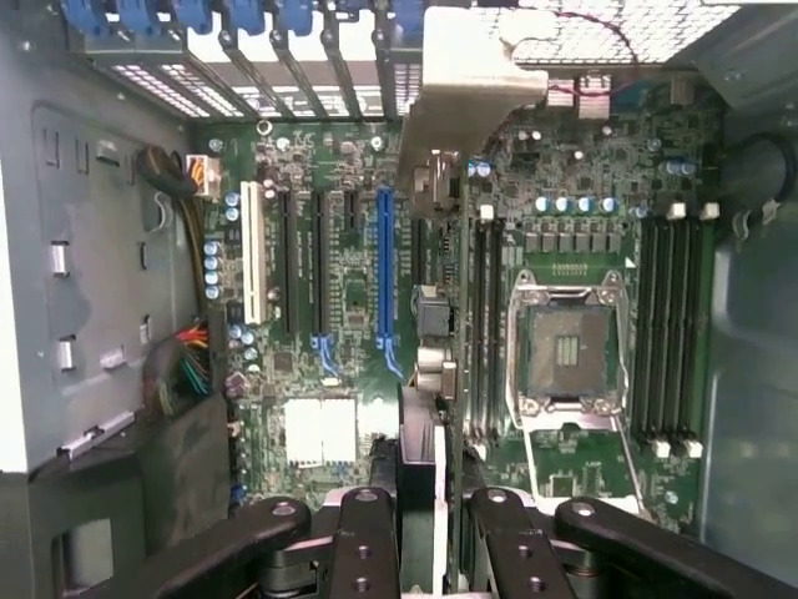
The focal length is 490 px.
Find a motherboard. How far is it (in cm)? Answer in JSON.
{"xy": [589, 215], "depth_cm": 30.4}
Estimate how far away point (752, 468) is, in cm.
27.4
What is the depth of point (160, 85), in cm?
23.4
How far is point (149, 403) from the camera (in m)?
0.250
